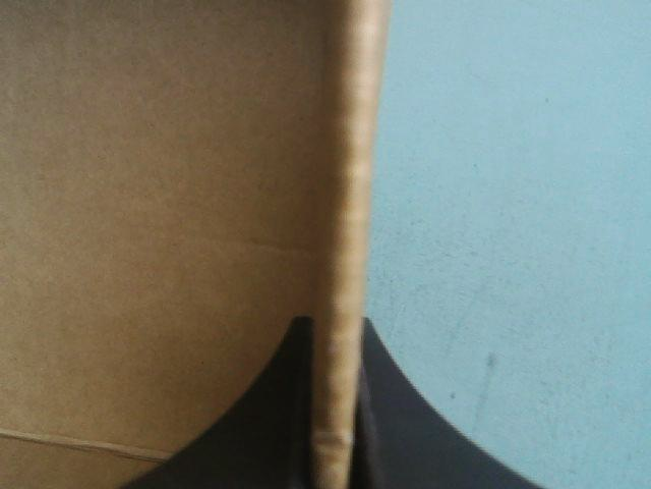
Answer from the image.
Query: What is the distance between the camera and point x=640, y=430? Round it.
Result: 36 centimeters
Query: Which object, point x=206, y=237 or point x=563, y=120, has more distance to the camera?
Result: point x=563, y=120
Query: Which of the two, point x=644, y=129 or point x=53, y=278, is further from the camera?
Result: point x=644, y=129
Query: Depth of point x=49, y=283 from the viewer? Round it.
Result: 17 centimeters
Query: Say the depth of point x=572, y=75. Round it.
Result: 43 centimeters
